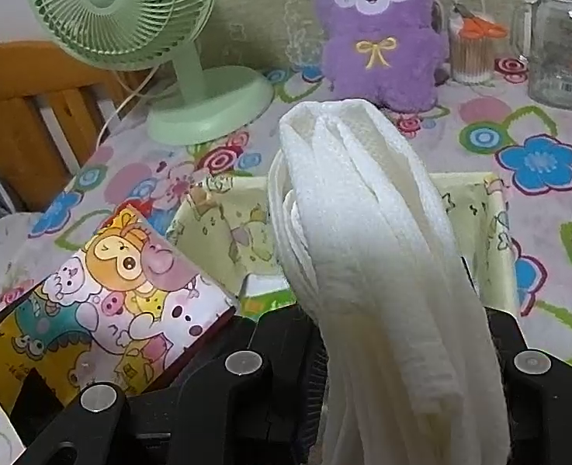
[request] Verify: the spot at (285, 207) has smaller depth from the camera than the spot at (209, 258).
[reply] yes
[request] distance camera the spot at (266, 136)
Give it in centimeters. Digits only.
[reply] 52.7
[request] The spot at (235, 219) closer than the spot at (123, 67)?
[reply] yes
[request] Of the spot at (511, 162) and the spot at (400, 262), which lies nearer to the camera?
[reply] spot at (400, 262)
